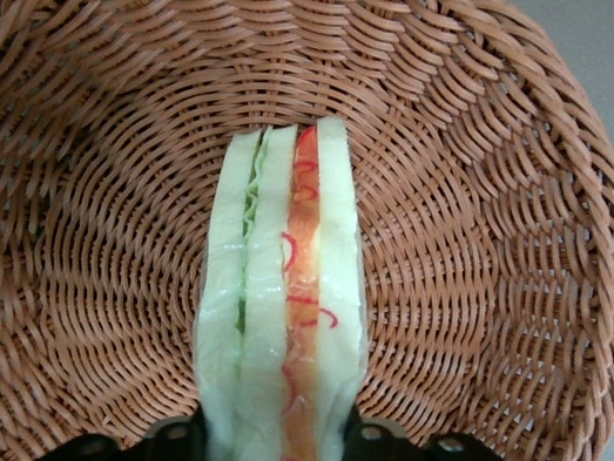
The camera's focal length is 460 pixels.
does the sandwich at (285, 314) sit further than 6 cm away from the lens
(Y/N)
Y

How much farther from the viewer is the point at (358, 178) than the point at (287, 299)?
roughly 7.0 cm

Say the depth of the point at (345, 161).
roughly 16.3 cm

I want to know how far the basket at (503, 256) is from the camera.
roughly 20.2 cm

